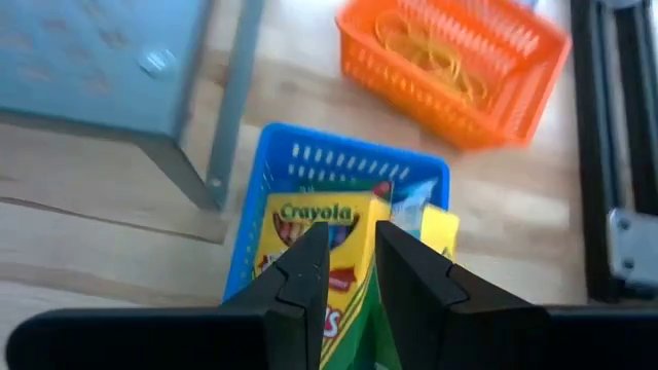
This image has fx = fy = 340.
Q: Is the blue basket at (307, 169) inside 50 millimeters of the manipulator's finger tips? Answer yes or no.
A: no
